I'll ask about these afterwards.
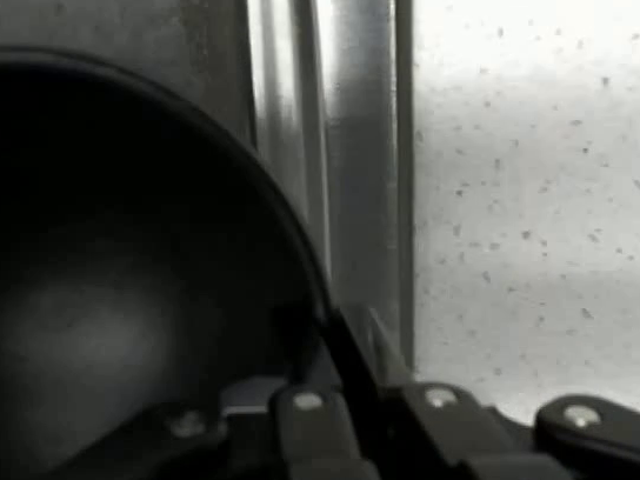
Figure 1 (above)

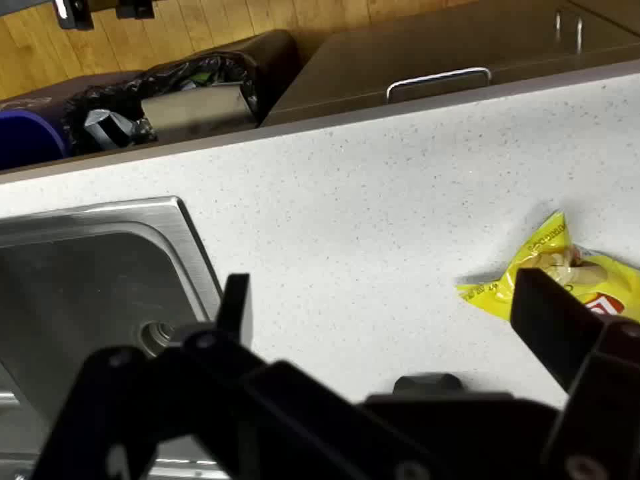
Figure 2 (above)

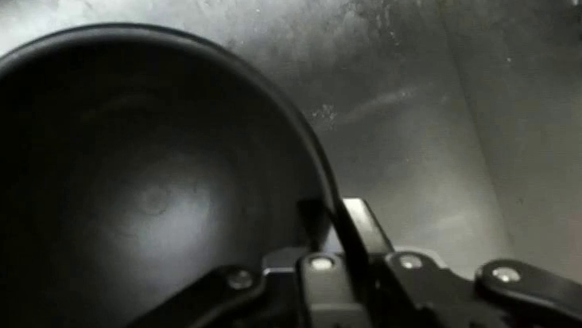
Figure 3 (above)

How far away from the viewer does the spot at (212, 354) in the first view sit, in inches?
8.4 inches
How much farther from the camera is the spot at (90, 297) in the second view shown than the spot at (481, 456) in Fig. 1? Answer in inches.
23.3 inches
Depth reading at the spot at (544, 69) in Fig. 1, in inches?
11.8 inches
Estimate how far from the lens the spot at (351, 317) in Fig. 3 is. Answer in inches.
4.1 inches
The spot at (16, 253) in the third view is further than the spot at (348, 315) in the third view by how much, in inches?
3.7 inches
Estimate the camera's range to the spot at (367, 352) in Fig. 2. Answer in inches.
22.6 inches
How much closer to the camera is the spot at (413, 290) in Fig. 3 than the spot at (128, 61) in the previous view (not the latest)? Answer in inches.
53.9 inches
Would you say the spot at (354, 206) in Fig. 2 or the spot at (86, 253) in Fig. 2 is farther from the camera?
The spot at (86, 253) in Fig. 2
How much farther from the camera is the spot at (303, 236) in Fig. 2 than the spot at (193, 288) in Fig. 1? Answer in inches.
11.6 inches
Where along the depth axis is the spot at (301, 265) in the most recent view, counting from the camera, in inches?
5.1 inches
